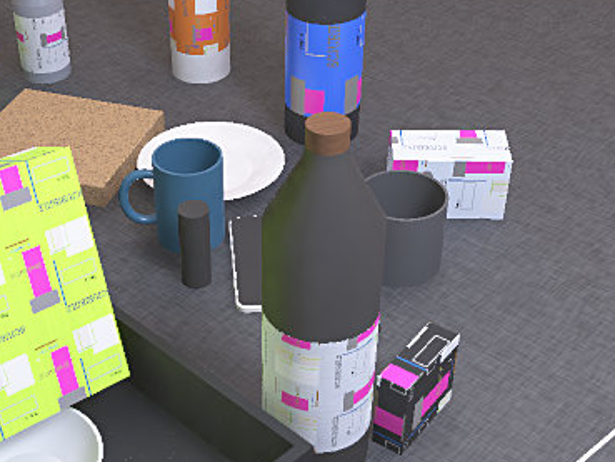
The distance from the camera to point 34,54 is 1397mm.
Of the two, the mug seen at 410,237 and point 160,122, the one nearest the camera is the mug seen at 410,237.
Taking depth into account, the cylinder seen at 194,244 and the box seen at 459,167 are 290mm apart.
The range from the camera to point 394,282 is 1095mm.
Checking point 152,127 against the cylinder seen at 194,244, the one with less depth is the cylinder seen at 194,244.
